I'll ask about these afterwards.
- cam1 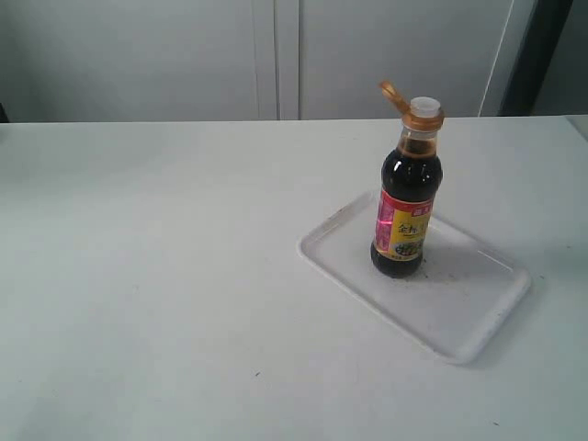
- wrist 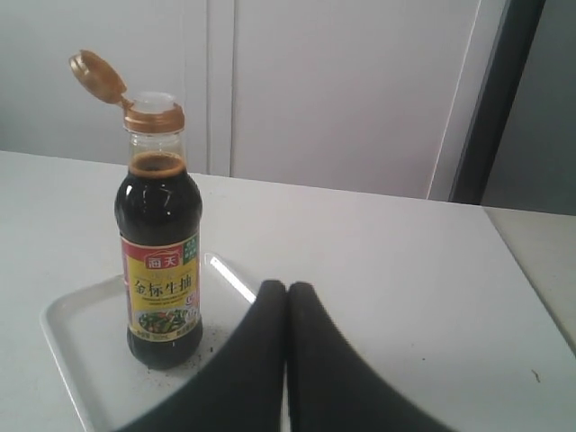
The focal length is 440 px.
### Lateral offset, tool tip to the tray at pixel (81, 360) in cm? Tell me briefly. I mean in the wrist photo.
Around 18.2 cm left.

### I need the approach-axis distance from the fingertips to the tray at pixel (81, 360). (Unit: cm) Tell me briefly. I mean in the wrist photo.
Around 22.7 cm forward.

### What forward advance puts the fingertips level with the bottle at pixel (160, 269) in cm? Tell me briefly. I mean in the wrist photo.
About 20.6 cm.

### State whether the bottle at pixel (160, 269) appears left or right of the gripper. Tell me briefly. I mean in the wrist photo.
Left for the bottle at pixel (160, 269).

